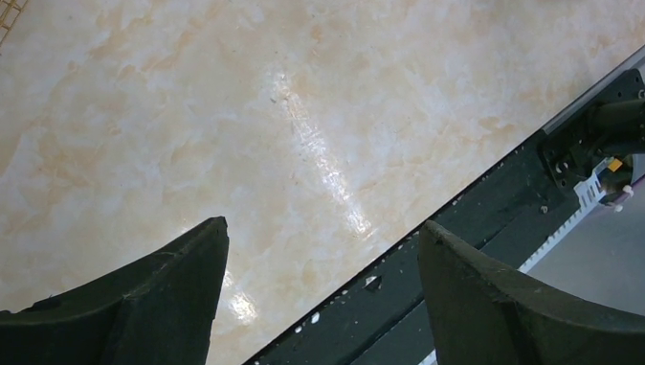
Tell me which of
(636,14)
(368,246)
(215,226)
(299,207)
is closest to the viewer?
(215,226)

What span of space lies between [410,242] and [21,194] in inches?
12.89

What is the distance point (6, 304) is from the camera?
0.28 m

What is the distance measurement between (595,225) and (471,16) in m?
0.31

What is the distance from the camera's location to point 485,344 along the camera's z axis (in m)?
0.09

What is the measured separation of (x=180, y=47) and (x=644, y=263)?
646mm

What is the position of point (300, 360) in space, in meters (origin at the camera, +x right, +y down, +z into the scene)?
(-0.019, 0.160, 0.373)

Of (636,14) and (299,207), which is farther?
(636,14)

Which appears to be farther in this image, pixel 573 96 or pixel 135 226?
pixel 573 96

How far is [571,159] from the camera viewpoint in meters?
0.48

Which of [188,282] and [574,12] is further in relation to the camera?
[574,12]

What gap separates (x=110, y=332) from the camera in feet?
0.23

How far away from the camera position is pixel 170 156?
320 mm

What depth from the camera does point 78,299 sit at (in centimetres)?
7.9

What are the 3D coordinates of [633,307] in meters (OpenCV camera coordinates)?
(0.424, 0.171, 0.564)

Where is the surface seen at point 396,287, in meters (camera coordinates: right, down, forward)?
(0.073, 0.104, 0.409)

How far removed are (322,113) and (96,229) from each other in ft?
0.67

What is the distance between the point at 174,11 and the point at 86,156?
128 millimetres

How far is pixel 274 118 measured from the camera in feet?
1.15

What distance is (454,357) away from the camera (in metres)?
0.11

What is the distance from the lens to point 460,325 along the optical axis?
104 millimetres

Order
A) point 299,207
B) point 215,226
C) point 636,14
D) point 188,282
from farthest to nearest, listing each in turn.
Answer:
point 636,14
point 299,207
point 215,226
point 188,282

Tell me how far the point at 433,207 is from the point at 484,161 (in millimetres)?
81
